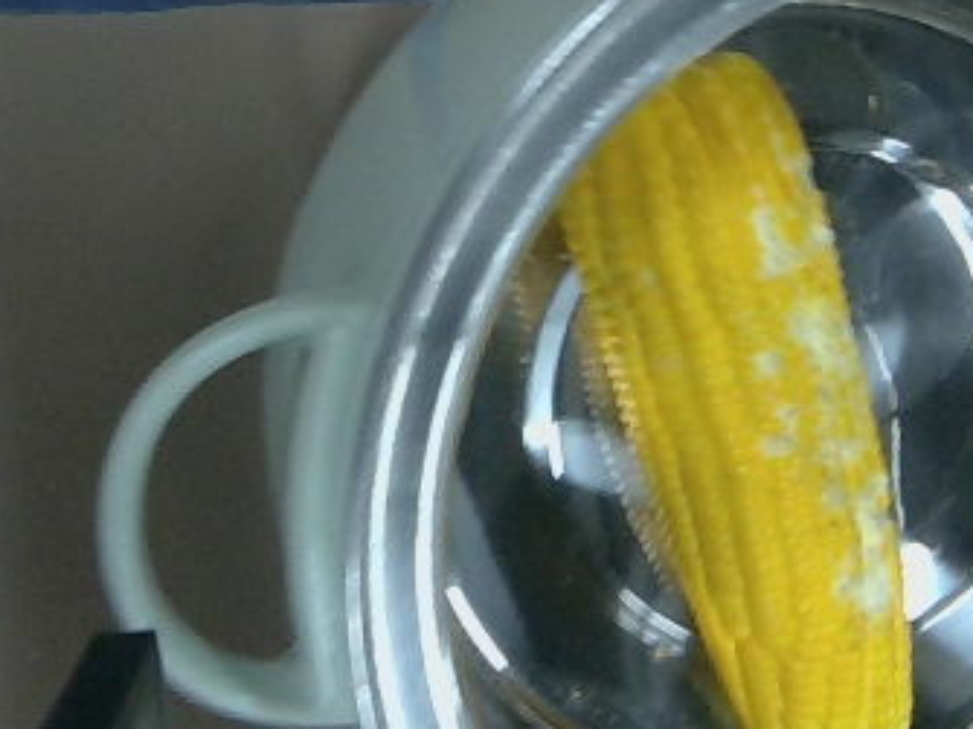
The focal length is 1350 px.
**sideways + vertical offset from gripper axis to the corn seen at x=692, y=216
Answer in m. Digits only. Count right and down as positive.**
(0.033, -0.037)

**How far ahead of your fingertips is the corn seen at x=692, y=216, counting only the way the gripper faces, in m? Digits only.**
0.114

